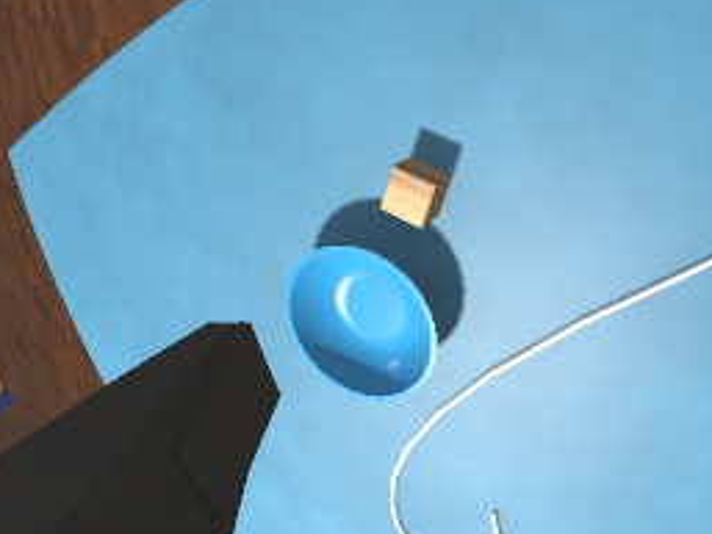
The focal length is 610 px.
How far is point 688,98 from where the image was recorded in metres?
0.222

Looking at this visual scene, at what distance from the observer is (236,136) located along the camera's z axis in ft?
1.145

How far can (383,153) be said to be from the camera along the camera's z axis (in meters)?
0.305

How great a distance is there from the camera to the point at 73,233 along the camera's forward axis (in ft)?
1.547

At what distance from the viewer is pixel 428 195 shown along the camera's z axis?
275 millimetres

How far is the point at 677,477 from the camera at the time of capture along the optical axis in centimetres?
29.2

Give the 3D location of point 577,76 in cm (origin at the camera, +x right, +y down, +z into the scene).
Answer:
(9.3, -8.5, 24.3)

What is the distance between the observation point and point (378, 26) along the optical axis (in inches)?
11.10

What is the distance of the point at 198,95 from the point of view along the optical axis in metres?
0.354

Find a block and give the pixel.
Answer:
[416,192]

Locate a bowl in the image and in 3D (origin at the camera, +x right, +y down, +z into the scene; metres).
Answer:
(361, 322), at (0.003, 0.031, 0.347)
